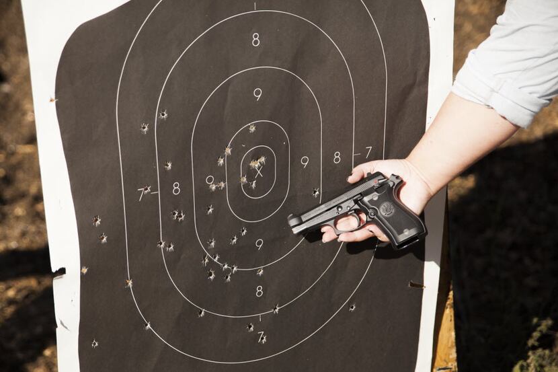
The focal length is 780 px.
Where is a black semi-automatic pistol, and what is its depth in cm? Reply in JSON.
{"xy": [372, 207], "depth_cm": 108.4}
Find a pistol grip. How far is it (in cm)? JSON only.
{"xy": [393, 216], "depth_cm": 108.3}
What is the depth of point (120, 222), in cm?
98.4
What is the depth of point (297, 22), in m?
1.04
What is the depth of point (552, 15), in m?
0.99
